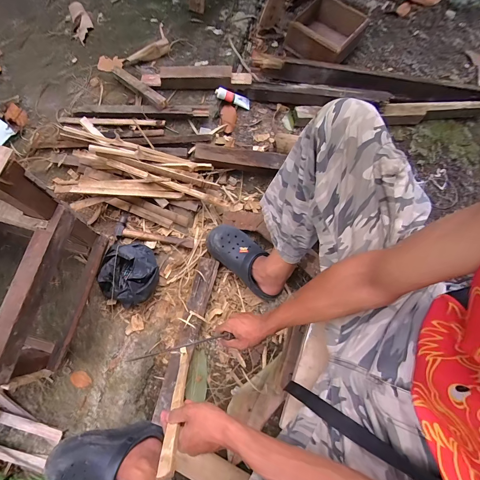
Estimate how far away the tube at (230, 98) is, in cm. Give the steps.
Endpoints: (214, 91), (250, 105)
Physical size ≈ 14.0 cm
Size in pixels = √((250 - 214)² + (105 - 91)²) = 39 px
Focal length ≈ 260 px
Distance from the camera = focal length × physical size / size in pixels = 260 × 14.0 / 39 = 93.3 cm
